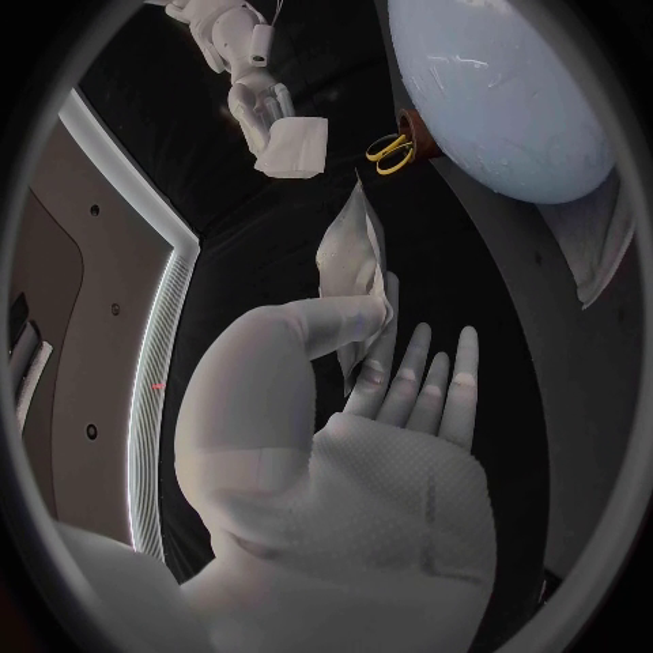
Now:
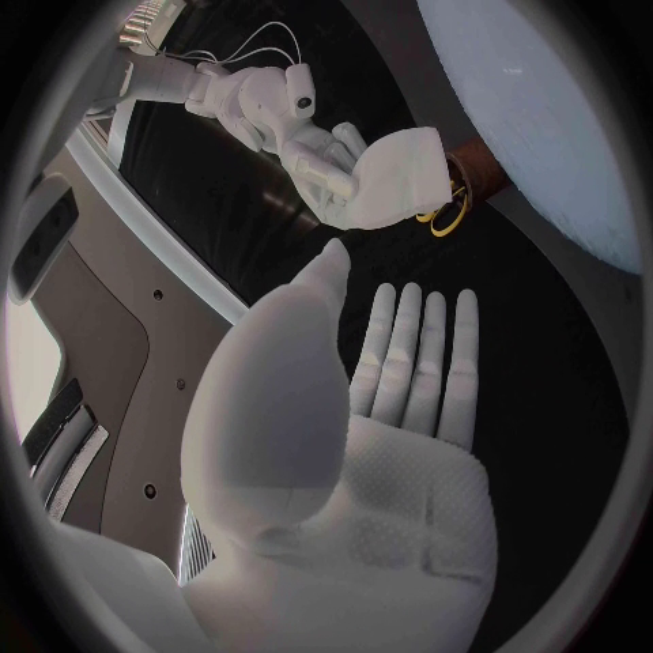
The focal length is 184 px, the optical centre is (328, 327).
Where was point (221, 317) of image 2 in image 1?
[159, 236]
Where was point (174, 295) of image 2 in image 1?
[112, 211]
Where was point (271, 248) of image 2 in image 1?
[220, 166]
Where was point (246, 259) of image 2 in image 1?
[192, 174]
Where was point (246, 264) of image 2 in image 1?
[192, 180]
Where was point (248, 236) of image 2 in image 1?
[197, 149]
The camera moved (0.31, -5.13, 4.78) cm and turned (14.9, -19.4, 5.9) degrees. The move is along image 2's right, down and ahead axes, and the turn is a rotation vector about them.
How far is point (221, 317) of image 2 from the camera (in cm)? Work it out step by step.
Match in image 1: (159, 236)
Lens distortion: too large to triangulate
Depth by eye ≈ 136.9 cm
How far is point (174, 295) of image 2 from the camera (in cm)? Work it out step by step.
Match in image 1: (112, 211)
Lens distortion: too large to triangulate
Depth by eye ≈ 108.9 cm
